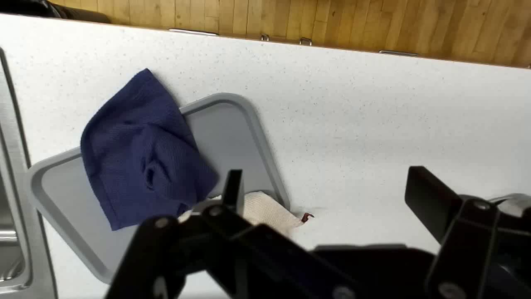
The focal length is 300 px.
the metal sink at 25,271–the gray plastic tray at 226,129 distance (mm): 489
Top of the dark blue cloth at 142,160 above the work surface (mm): 86
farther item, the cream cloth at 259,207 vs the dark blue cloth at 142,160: cream cloth
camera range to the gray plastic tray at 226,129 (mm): 538
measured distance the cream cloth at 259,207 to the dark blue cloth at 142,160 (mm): 218
